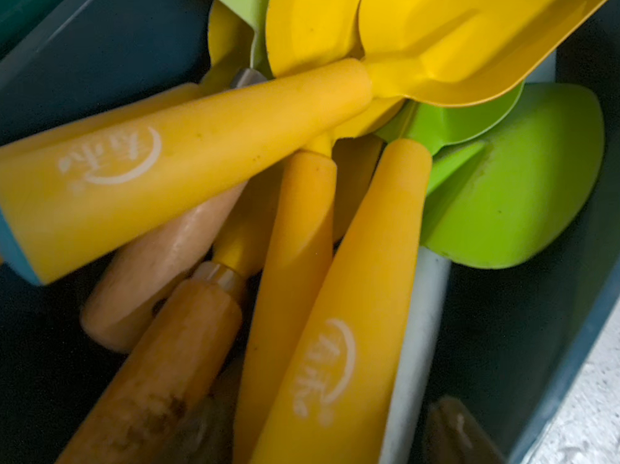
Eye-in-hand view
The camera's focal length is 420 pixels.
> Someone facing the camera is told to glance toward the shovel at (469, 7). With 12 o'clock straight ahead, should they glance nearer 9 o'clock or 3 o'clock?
9 o'clock
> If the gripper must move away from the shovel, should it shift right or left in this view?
left
